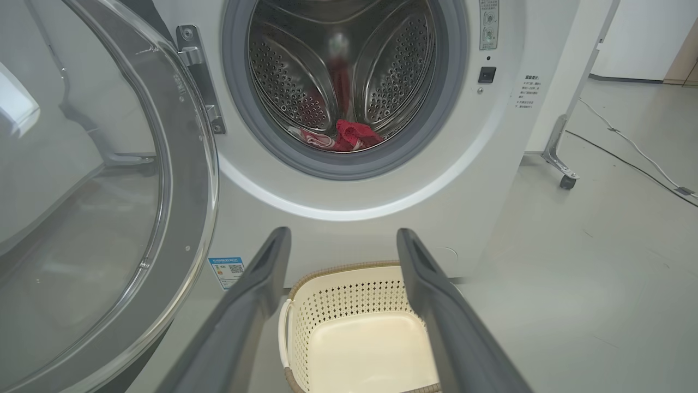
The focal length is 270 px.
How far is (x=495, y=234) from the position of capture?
75.5cm

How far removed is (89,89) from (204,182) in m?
0.110

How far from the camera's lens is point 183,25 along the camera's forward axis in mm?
297

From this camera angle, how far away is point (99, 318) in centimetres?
20.8

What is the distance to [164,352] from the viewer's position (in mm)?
486

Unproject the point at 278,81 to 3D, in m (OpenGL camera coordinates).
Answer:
(-0.178, 0.283, -0.667)

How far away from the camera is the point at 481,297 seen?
589 millimetres

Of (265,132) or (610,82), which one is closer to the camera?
(265,132)

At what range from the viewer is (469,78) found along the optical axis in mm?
358

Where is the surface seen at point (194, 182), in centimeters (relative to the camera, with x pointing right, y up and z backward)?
(-15.0, 1.0, -25.5)

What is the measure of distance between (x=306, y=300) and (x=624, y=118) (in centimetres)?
212.5

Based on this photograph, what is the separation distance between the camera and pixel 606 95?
185.2cm

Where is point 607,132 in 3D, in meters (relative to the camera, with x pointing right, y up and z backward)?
(1.389, 0.329, -1.365)

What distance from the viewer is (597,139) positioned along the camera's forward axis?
1.291 metres

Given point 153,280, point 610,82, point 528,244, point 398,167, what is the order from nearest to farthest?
point 153,280
point 398,167
point 528,244
point 610,82

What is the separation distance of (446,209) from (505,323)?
0.290 meters

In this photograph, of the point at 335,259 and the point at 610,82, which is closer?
the point at 335,259

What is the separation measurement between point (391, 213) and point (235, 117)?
0.291m

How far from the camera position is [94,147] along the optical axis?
0.679 feet

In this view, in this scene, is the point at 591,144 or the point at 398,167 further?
the point at 591,144

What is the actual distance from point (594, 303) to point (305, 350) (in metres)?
0.645

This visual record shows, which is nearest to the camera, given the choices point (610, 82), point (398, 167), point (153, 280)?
point (153, 280)

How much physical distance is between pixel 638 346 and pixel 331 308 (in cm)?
62.0
